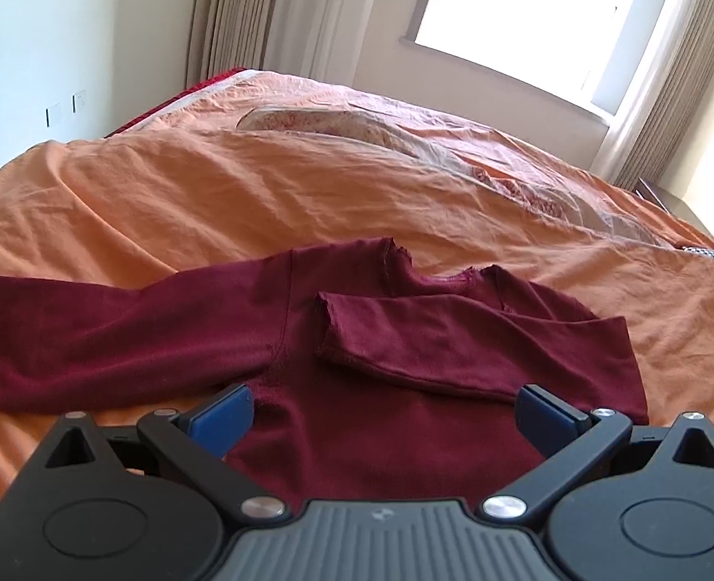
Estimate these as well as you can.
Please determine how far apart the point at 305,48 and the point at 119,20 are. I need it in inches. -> Around 45.8 in.
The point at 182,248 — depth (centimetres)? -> I'd say 40.5 cm.
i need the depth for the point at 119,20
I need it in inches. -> Looks like 58.8 in.
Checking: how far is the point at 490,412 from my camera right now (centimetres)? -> About 34.2 cm.
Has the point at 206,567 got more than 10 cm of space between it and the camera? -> no
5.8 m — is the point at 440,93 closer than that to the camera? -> yes
